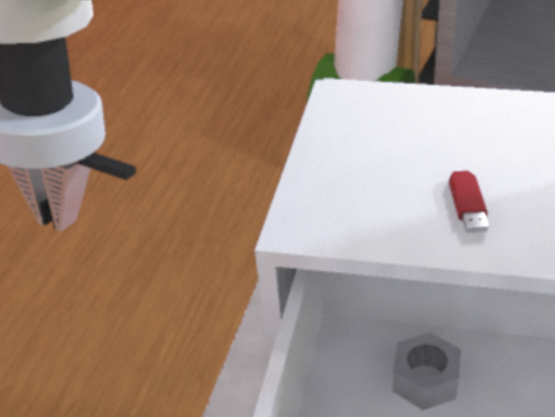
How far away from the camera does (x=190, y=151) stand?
9.225 ft

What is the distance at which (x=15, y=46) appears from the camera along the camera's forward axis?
0.46m

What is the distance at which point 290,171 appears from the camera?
1.609ft

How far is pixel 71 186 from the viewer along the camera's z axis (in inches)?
20.31

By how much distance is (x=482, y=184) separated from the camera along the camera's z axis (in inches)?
18.42

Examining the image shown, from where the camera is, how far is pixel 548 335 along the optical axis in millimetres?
496

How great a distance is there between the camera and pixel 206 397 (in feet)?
6.49
